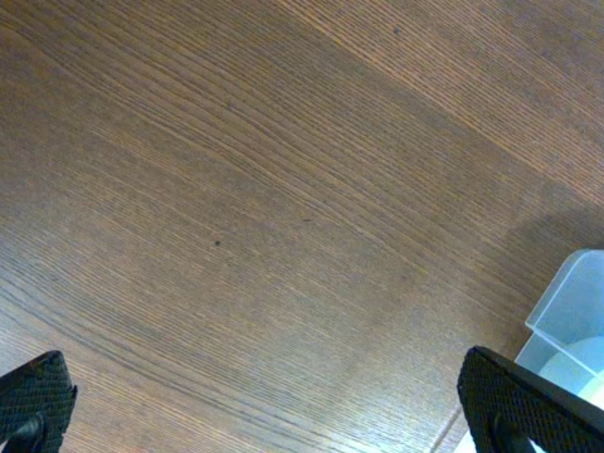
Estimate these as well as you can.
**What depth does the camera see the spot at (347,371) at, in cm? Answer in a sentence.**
The range from the camera to the spot at (347,371) is 30.7 cm.

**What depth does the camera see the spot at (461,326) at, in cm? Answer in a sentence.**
The range from the camera to the spot at (461,326) is 31.3 cm.

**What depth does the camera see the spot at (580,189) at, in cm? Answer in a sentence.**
The range from the camera to the spot at (580,189) is 30.9 cm.

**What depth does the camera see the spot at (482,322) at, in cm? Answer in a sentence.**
The range from the camera to the spot at (482,322) is 31.5 cm.

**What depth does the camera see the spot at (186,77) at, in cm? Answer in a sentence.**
The range from the camera to the spot at (186,77) is 26.2 cm.

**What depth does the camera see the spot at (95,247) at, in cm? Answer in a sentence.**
The range from the camera to the spot at (95,247) is 26.9 cm.

